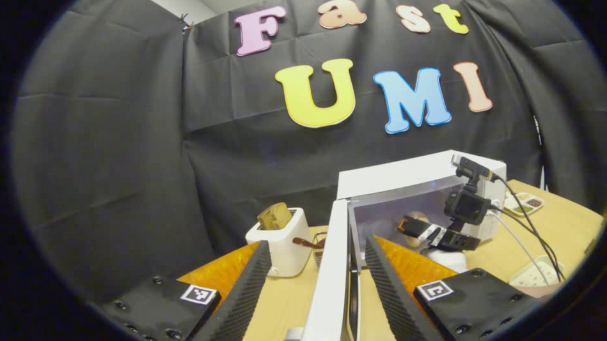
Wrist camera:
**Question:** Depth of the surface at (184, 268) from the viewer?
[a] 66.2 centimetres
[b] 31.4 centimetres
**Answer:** a

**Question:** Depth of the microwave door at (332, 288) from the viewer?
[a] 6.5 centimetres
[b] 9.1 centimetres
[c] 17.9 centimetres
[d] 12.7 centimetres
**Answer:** c

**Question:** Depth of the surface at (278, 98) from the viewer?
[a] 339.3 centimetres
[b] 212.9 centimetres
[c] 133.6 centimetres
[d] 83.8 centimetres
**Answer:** d

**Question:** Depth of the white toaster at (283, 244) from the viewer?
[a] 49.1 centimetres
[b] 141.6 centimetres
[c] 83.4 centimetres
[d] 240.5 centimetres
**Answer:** a

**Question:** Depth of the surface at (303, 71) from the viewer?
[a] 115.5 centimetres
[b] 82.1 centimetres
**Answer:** b

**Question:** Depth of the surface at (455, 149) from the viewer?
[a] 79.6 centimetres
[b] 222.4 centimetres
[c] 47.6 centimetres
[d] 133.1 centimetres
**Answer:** a

